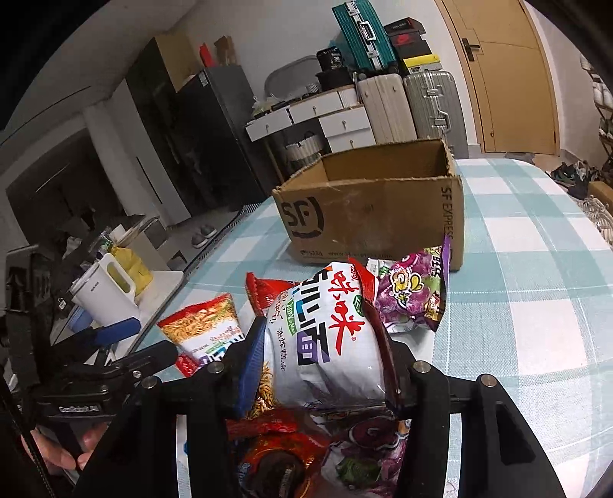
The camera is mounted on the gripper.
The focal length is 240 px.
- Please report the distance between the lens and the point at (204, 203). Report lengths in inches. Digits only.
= 98.5
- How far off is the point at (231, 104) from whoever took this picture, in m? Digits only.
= 1.579
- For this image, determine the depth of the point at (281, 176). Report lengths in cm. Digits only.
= 202.6
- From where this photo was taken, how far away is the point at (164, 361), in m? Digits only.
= 0.127
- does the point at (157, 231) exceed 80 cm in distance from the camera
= Yes
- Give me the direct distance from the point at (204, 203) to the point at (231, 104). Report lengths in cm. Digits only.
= 128.7
